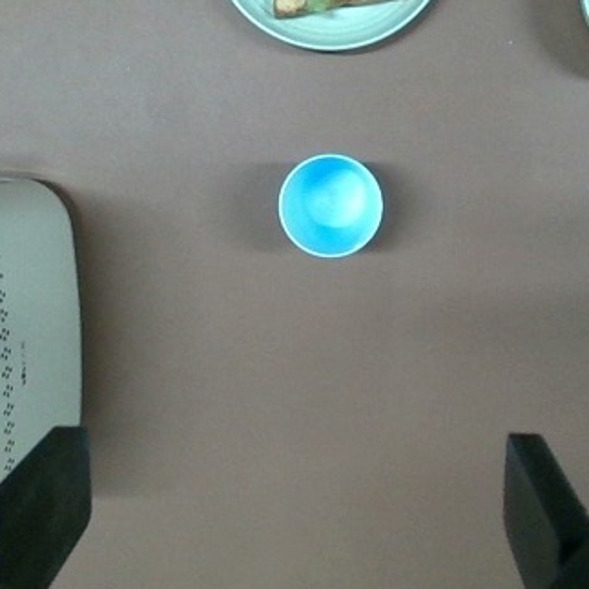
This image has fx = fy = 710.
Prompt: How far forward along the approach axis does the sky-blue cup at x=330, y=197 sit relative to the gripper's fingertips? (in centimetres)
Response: 43.8 centimetres.

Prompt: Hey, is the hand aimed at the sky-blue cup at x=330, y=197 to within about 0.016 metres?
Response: Nope.

